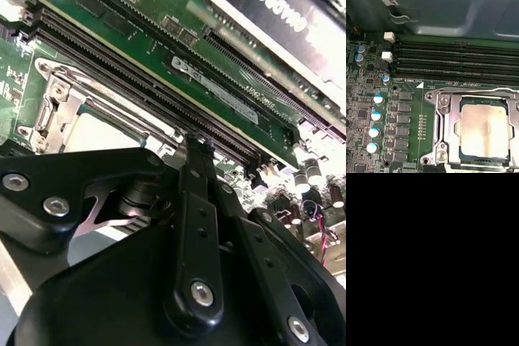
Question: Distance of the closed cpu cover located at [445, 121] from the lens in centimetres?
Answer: 18.2

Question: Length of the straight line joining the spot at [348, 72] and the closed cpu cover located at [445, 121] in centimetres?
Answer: 10.0

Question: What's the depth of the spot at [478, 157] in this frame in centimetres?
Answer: 17.6

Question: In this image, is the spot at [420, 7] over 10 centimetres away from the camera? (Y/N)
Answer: Y.

